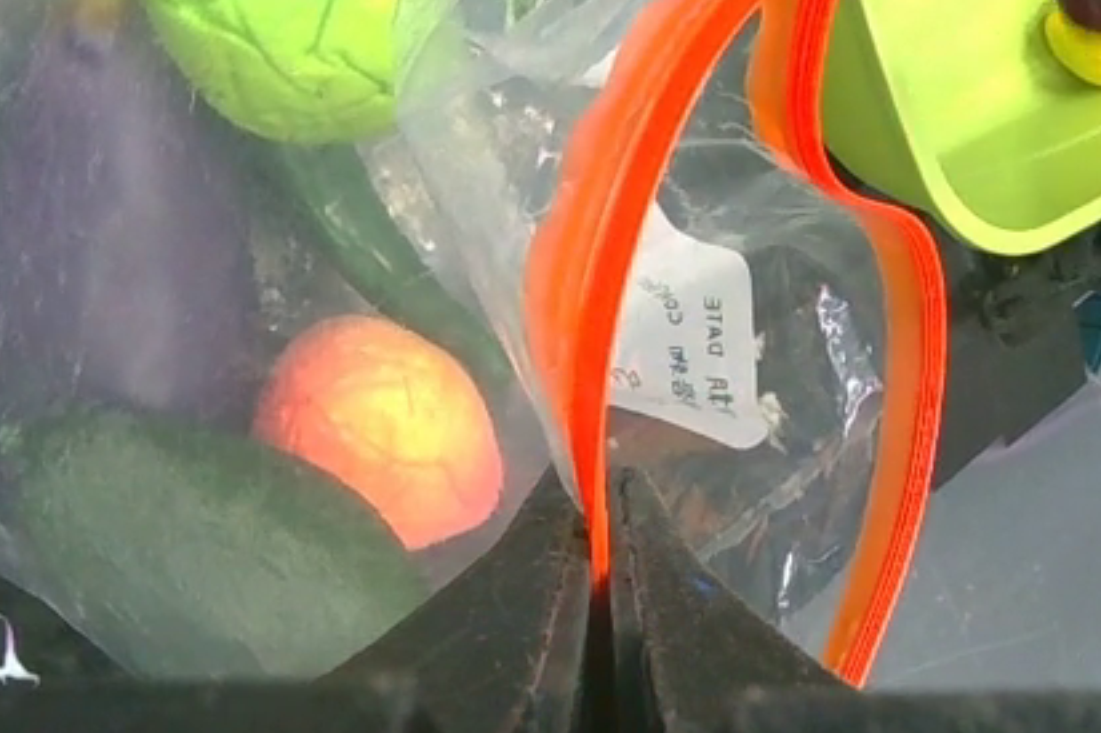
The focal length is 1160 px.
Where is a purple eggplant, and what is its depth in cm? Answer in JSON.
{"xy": [99, 305], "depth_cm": 30.2}
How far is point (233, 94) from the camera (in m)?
0.264
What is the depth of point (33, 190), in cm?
30.0
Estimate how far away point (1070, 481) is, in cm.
58.0
